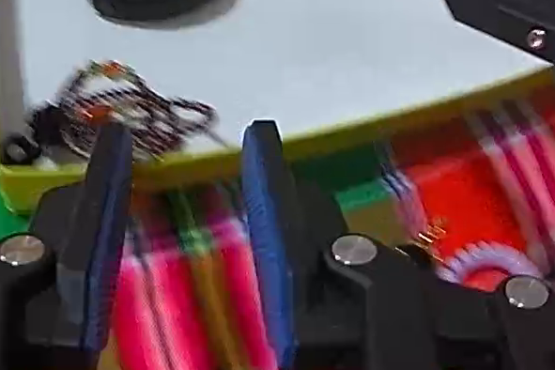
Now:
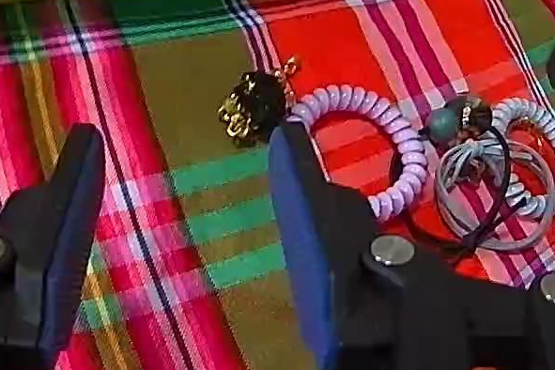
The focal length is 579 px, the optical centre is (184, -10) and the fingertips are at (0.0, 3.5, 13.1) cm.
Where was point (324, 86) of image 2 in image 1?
[465, 245]
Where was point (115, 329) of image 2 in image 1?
out of view
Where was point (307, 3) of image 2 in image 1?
[451, 158]
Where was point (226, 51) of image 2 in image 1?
[381, 221]
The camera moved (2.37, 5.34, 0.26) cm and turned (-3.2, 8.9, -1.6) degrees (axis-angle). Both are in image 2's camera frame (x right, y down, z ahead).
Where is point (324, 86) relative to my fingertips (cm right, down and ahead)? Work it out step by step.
Same point in image 1: (465, 245)
Lens distortion: too large to triangulate
Estimated depth ≈ 20.3 cm
Right of the camera ≈ 5.1 cm
Down from the camera ≈ 3.5 cm
Offset = (right, down, depth) − fingertips = (5.1, 3.5, 20.3) − (0.0, 3.5, 13.1) = (5.1, 0.0, 7.2) cm
Is that point where the fingertips would close? no
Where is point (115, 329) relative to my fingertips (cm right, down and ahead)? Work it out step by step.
Same point in image 1: out of view, so can't triangulate
Estimated depth ≈ 13.6 cm
Right of the camera ≈ -1.8 cm
Down from the camera ≈ 9.1 cm
Offset = (right, down, depth) − fingertips = (-1.8, 9.1, 13.6) − (0.0, 3.5, 13.1) = (-1.8, 5.6, 0.5) cm
Is that point where the fingertips would close? no
